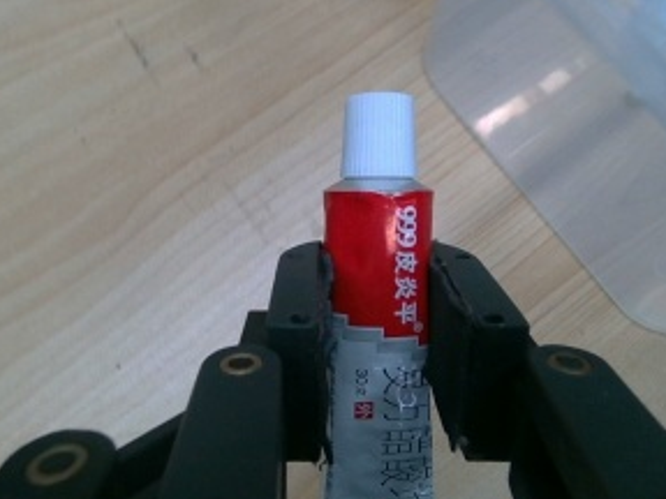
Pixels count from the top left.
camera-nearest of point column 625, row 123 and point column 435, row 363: point column 435, row 363
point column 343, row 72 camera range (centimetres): 23.2
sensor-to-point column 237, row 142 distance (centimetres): 22.4
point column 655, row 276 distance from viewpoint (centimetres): 18.3
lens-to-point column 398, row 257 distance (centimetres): 9.5
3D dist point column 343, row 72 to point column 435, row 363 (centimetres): 17.3
